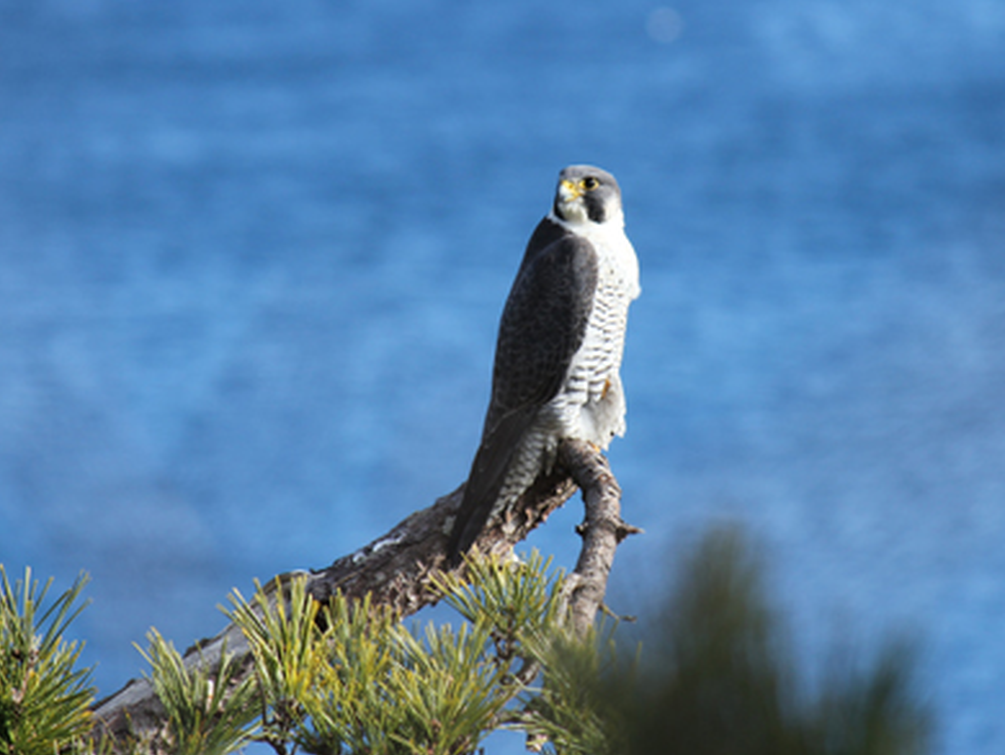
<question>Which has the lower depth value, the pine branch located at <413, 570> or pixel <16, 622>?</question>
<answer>Pixel <16, 622>.</answer>
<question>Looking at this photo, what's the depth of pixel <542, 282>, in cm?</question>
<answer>197.4 centimeters.</answer>
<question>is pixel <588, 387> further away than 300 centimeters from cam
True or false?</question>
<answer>False.</answer>
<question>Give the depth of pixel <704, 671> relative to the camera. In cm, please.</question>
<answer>93.7 centimeters.</answer>
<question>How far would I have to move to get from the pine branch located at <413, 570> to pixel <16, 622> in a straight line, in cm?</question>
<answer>45.0 centimeters.</answer>
